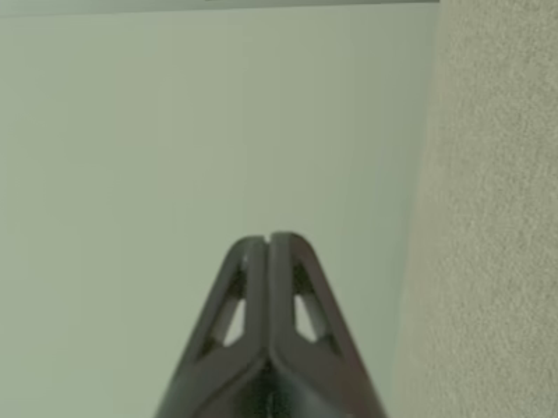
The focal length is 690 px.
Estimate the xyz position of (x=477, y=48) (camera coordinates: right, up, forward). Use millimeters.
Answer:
(94, 77, 331)

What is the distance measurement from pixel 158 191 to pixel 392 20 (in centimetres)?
32.0

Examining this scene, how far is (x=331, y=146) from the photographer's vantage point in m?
0.787

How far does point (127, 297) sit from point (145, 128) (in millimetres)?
232

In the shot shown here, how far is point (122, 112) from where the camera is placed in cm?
73.0

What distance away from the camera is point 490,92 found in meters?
0.314

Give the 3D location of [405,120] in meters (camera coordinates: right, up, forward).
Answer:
(0.140, 0.100, 0.779)

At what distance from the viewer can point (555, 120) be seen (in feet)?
0.830

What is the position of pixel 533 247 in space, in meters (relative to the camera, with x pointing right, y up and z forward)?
(0.099, -0.015, 0.274)

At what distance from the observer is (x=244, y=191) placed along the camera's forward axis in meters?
0.804

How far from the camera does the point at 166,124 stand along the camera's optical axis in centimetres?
74.8

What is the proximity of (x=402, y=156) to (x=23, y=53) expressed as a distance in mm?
430

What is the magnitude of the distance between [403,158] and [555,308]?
55.3 cm

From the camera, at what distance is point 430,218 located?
0.420m

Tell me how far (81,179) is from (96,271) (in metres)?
0.128

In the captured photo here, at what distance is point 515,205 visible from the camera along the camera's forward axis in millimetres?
288

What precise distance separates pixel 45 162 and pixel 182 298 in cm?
24.4

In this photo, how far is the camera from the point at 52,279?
82.6 centimetres
